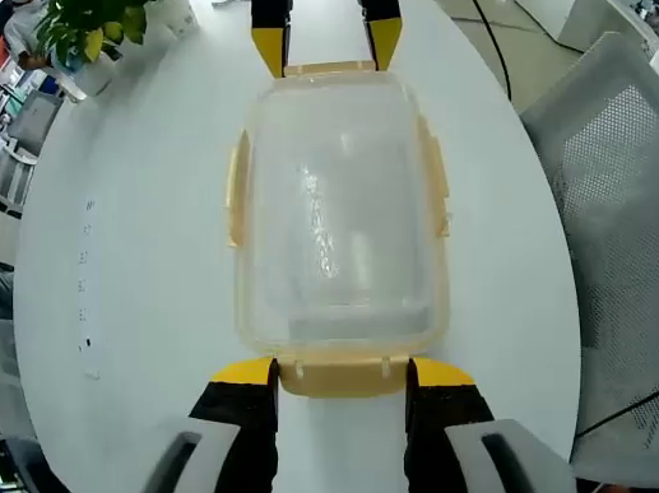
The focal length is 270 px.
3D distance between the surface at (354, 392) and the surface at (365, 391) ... 0.2 inches
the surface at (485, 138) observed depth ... 8.9 inches
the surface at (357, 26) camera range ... 11.6 inches
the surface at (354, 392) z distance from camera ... 4.6 inches
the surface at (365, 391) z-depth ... 4.6 inches
